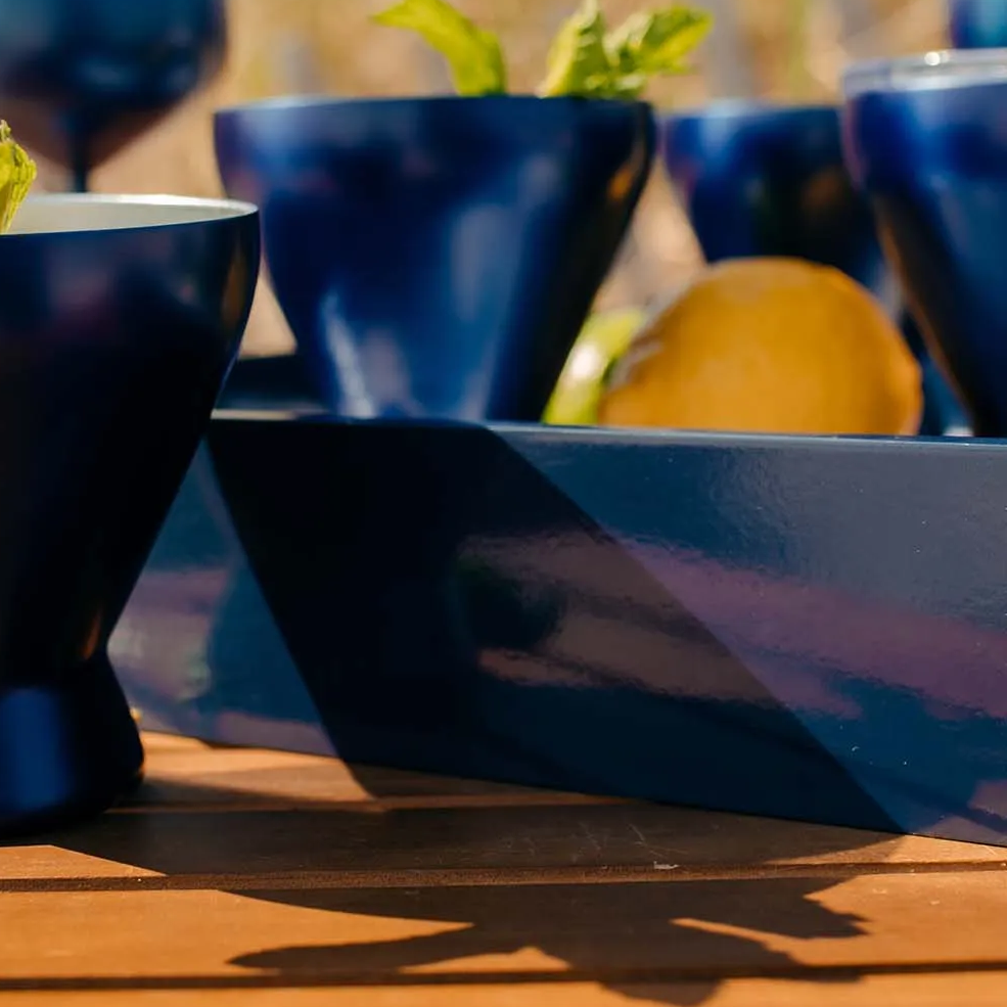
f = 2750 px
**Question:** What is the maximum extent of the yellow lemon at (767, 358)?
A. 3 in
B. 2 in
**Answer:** A. 3 in

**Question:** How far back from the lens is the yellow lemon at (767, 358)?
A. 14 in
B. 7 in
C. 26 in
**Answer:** C. 26 in

